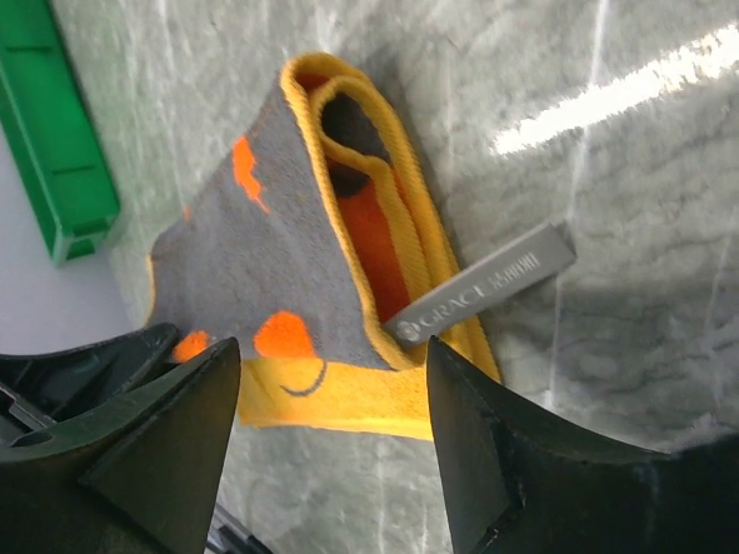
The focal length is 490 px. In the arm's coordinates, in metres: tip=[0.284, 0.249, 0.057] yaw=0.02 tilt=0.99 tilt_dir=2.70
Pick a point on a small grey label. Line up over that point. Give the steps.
Small grey label: at (540, 254)
Going straight down, the gripper lands at: (374, 335)
Offset right in the image ≈ 0.036 m
Offset up in the image ≈ 0.034 m
Image right, in the arm's axes = (cos(yaw), sin(yaw)) = (cos(0.02), sin(0.02)) = (1.000, 0.020)
Image up, in the arm's axes = (-sin(yaw), cos(yaw)) = (-0.020, 1.000)
Move = offset right · image right + offset up · image up = 0.036 · (1.000, 0.020) + 0.034 · (-0.020, 1.000) = (0.035, 0.035) m
Goal = tip + move = (0.284, 0.249) + (0.035, 0.035) = (0.319, 0.284) m
Length of the move = √(0.035² + 0.035²) = 0.049 m
Lined up already (within 0.02 m)? 0.049 ≥ 0.02, so no
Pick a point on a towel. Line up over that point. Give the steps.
Towel: at (311, 235)
Going straight down, the gripper lands at: (374, 335)
Offset right in the image ≈ -0.039 m
Offset up in the image ≈ 0.022 m
Image right, in the arm's axes = (cos(yaw), sin(yaw)) = (cos(0.02), sin(0.02)) = (1.000, 0.020)
Image up, in the arm's axes = (-sin(yaw), cos(yaw)) = (-0.020, 1.000)
Move = offset right · image right + offset up · image up = -0.039 · (1.000, 0.020) + 0.022 · (-0.020, 1.000) = (-0.039, 0.021) m
Goal = tip + move = (0.284, 0.249) + (-0.039, 0.021) = (0.245, 0.270) m
Length of the move = √((-0.039)² + 0.021²) = 0.044 m
Lined up already (within 0.02 m)? 0.044 ≥ 0.02, so no
